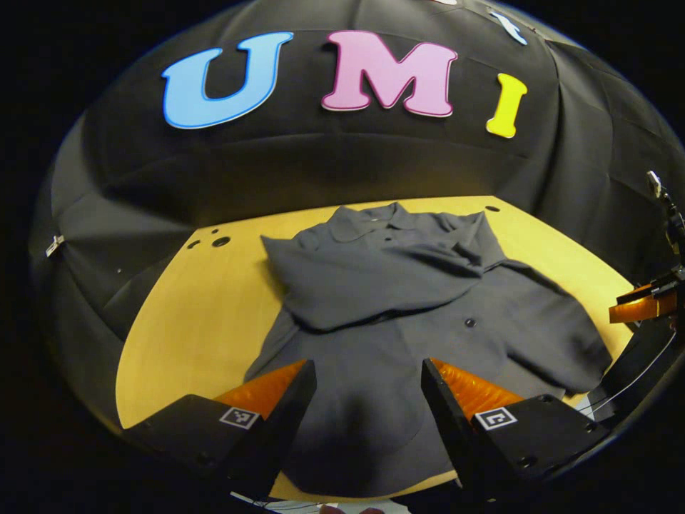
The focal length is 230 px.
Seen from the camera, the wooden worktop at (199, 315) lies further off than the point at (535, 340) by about 118 millimetres.
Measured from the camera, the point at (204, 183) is 511 millimetres away.
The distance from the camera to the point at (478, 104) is 423 millimetres.
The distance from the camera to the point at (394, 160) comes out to 555 millimetres.
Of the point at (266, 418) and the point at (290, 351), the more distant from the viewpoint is the point at (290, 351).
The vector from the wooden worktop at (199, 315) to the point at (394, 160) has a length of 595 millimetres.
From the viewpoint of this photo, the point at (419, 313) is 259 millimetres away.
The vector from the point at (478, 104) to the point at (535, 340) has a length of 678 millimetres.
